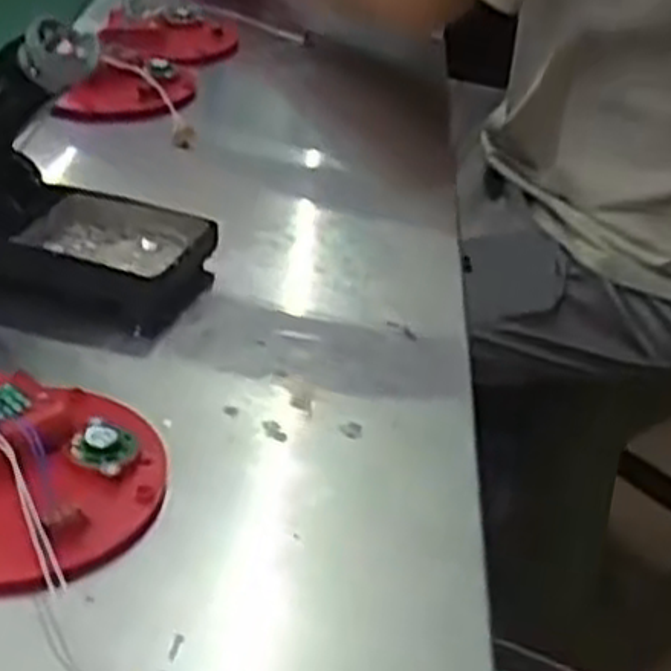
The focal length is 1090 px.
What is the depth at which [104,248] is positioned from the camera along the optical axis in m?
0.619

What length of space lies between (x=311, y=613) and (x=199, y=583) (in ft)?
0.144

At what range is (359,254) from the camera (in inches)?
39.11

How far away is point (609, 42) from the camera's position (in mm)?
879

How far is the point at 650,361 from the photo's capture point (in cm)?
100.6

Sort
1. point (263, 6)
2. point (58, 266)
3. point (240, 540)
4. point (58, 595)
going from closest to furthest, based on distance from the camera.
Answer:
1. point (58, 595)
2. point (240, 540)
3. point (58, 266)
4. point (263, 6)

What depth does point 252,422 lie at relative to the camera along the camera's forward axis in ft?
1.621

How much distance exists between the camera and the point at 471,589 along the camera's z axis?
0.424 meters

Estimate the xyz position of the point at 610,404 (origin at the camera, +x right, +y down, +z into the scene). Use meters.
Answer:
(0.267, 0.067, 1.071)

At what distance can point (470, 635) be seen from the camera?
0.406 meters

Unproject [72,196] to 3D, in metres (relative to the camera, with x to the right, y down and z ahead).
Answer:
(-0.155, -0.082, 0.637)

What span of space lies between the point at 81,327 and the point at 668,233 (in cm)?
56.9

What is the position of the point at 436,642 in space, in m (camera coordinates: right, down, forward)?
(0.038, 0.115, 0.404)

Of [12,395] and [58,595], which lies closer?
[58,595]

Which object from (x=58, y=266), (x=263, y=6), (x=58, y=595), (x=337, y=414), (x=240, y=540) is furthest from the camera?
(x=263, y=6)

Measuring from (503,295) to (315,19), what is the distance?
0.465m

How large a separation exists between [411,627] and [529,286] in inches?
22.38

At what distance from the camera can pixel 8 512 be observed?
16.29 inches

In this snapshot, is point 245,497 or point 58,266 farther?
point 58,266

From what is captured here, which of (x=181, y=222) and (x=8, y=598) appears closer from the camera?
(x=8, y=598)

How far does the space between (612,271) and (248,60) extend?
400 millimetres

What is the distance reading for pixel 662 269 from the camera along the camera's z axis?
96.7cm

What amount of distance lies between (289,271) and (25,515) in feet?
2.787
